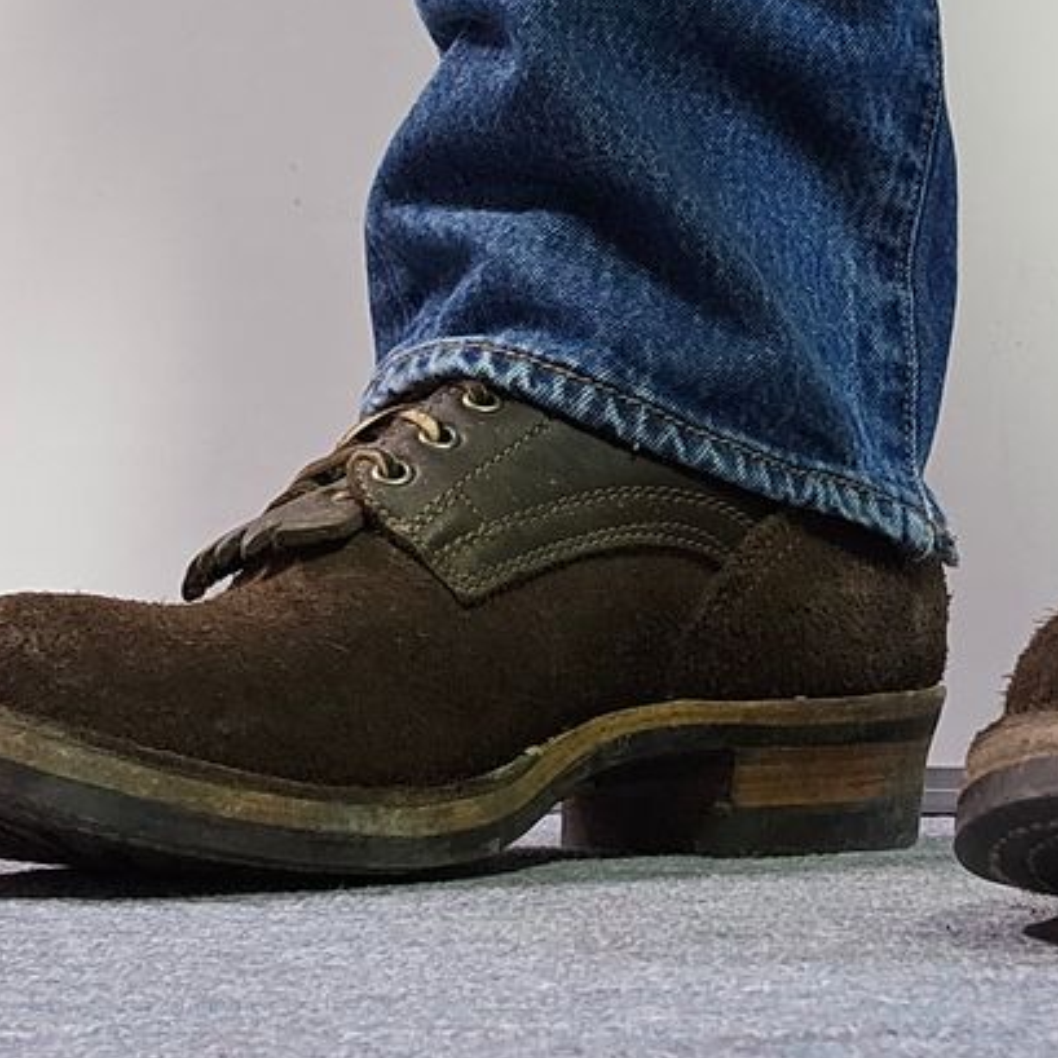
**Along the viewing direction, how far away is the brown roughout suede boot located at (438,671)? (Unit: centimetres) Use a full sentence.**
The distance from the camera to the brown roughout suede boot located at (438,671) comes out to 81.5 centimetres.

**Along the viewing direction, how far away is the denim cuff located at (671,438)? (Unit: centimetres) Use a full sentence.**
The distance from the camera to the denim cuff located at (671,438) comes out to 88.0 centimetres.

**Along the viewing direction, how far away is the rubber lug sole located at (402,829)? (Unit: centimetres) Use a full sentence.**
The distance from the camera to the rubber lug sole located at (402,829) comes out to 80.9 centimetres.

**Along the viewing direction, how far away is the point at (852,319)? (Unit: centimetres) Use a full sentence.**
The distance from the camera to the point at (852,319) comes out to 93.2 centimetres.

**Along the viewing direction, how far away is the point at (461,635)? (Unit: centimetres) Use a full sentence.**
The distance from the camera to the point at (461,635) comes out to 82.3 centimetres.

